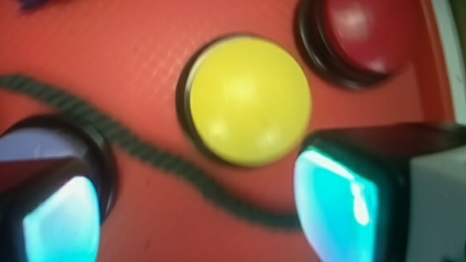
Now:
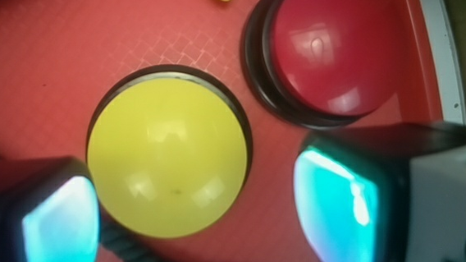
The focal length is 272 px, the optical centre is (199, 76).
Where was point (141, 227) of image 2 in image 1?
[234, 148]
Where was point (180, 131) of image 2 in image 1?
[264, 75]
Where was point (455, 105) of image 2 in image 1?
[457, 78]
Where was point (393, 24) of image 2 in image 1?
[411, 5]
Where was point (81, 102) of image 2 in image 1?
[167, 63]
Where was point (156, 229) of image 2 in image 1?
[245, 150]
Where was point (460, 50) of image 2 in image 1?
[459, 33]
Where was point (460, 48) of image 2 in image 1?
[459, 31]
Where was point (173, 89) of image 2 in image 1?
[257, 46]
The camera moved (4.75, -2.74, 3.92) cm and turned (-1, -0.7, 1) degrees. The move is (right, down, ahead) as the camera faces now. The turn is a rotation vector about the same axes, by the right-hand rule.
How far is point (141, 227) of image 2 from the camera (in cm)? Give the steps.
Same point in image 1: (234, 148)
Lens distortion: small
With the camera's turn undone = (234, 148) rotated by (1, 0.7, -1) degrees = (238, 142)
Disparity in x = 238 − 141 = 97 px
Pixels from centre = 238 − 199 = 39 px
Depth = (focal length × move right − pixels from centre × move ahead) / disparity = (272 × 4.75 − 39 × 3.92) / 97 = (1292 − 152.88) / 97 = 1139.12 / 97 = 11.7 cm
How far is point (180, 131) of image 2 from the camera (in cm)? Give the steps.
Same point in image 1: (264, 75)
Lens distortion: small
With the camera's turn undone = (264, 75) rotated by (1, 0.7, -1) degrees = (267, 69)
Disparity in x = 267 − 180 = 87 px
Pixels from centre = 267 − 199 = 68 px
Depth = (focal length × move right − pixels from centre × move ahead) / disparity = (272 × 4.75 − 68 × 3.92) / 87 = (1292 − 266.56) / 87 = 1025.44 / 87 = 11.8 cm
